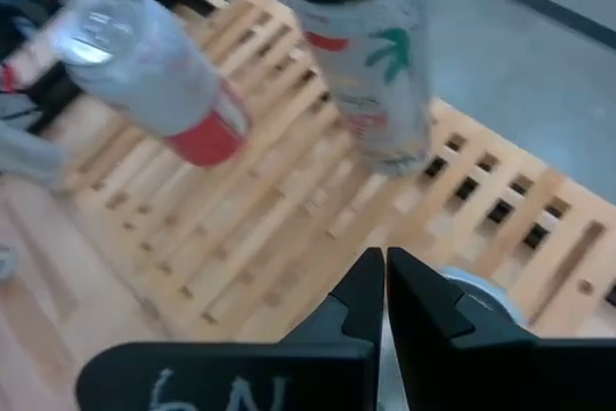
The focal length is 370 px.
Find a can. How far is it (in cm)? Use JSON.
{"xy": [135, 62], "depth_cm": 19.2}
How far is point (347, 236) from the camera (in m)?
0.26
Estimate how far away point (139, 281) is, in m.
0.47
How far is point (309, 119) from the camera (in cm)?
29.8
